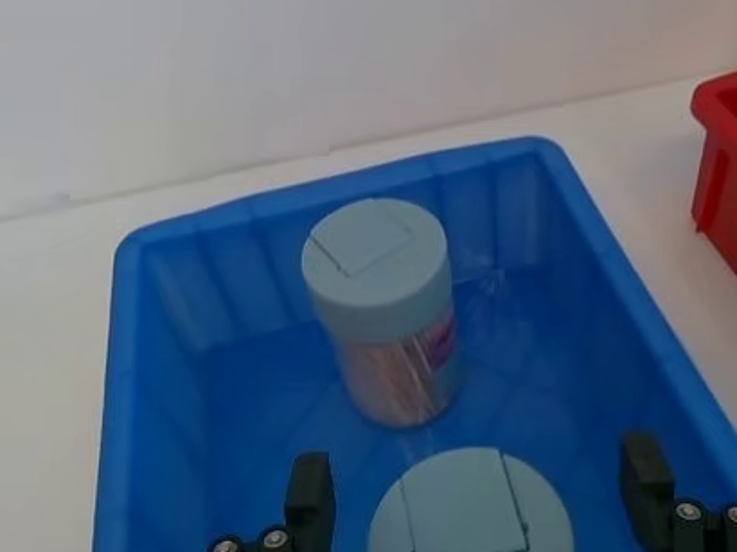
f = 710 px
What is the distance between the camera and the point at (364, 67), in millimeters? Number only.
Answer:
369
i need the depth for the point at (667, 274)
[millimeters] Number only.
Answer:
316
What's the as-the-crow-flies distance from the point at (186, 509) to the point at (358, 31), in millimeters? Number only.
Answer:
234
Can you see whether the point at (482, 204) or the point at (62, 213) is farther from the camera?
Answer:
point at (62, 213)
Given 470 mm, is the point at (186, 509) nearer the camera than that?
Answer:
yes
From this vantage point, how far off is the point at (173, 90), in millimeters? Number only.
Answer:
362
